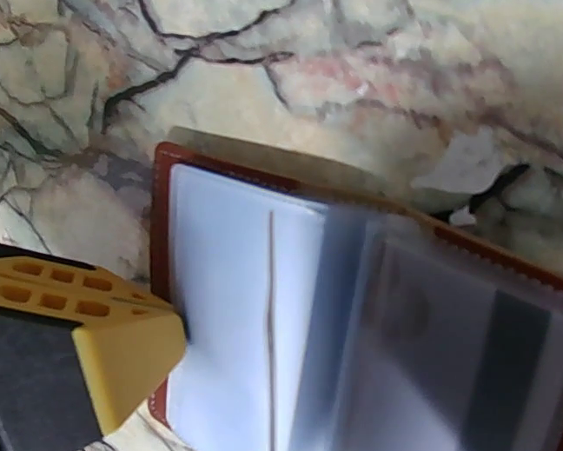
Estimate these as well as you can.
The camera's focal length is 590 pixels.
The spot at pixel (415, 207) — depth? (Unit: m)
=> Estimated at 0.134 m.
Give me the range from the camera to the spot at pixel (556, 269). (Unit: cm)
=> Maybe 11.4 cm.
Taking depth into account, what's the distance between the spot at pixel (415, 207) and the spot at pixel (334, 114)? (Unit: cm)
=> Roughly 3.1 cm.
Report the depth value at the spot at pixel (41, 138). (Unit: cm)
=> 23.9 cm.
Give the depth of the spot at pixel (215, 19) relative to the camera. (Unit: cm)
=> 16.5 cm, roughly.
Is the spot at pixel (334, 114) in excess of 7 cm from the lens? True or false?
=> True
